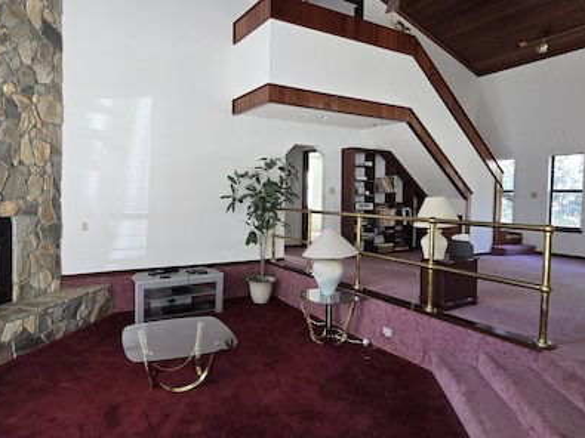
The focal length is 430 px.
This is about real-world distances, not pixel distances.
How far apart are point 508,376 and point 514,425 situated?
1.31 feet

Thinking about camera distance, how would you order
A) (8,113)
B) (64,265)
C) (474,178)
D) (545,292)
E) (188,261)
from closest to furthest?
(545,292), (8,113), (64,265), (188,261), (474,178)

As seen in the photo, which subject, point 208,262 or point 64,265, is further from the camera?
point 208,262

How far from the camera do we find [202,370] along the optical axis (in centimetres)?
344

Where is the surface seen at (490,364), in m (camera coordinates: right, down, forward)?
(1.36, 1.01, 3.07)

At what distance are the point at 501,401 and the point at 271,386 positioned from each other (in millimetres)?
1525

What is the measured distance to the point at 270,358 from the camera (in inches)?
147

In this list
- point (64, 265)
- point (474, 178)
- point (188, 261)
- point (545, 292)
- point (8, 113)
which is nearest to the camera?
point (545, 292)

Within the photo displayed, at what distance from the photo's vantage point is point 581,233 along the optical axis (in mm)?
7777

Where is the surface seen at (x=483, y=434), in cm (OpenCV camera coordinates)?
(106, 121, 248)

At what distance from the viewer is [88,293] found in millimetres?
4505

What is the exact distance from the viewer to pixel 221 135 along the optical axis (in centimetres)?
571

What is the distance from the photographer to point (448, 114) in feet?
21.8

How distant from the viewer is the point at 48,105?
4331 millimetres

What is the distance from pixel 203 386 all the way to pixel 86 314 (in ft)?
6.75

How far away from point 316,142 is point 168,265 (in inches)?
114

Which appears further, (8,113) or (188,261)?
(188,261)

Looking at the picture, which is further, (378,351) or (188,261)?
(188,261)

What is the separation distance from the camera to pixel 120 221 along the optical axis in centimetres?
505

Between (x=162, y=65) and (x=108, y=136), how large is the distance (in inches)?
44.3

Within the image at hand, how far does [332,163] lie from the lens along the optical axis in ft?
22.8

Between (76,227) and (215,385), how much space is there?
8.90 feet

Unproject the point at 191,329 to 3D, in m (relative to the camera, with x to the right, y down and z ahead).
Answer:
(-0.81, 0.88, 3.41)
